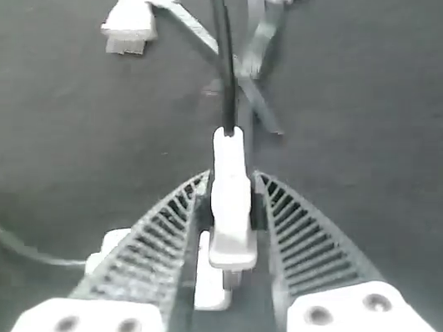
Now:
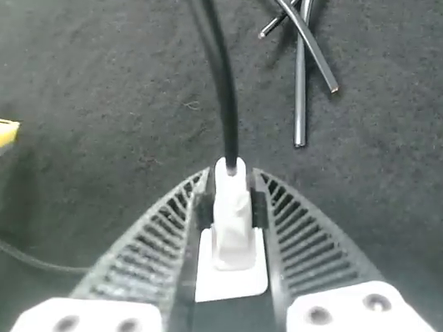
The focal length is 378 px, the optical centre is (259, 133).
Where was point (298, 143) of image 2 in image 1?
hidden
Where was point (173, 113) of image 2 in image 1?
[131, 163]
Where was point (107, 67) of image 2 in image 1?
[73, 125]
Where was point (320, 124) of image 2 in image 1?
[267, 168]
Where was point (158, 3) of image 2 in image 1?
[125, 70]
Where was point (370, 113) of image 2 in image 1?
[311, 157]
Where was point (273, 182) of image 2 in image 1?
on the gripper
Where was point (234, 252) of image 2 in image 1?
moved
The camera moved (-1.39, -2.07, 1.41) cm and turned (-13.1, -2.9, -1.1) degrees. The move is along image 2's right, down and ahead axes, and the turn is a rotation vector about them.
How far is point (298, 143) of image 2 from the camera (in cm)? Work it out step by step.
Match in image 1: hidden, so can't triangulate
Depth by eye ≈ 16.3 cm
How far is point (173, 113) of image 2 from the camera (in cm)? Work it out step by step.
Match in image 1: (131, 163)
Lens distortion: small
With the camera's turn undone = (131, 163) rotated by (13.1, 2.9, 1.1) degrees = (151, 74)
Disparity in y = 74 − 113 = -39 px
Pixels from centre = 74 − 133 = -59 px
Depth = (focal length × move down − pixels from centre × move ahead) / disparity = (378 × (-2.07) − (-59) × 1.41) / (-39) = (-782.46 − (-83.19)) / (-39) = -699.27 / (-39) = 17.9 cm
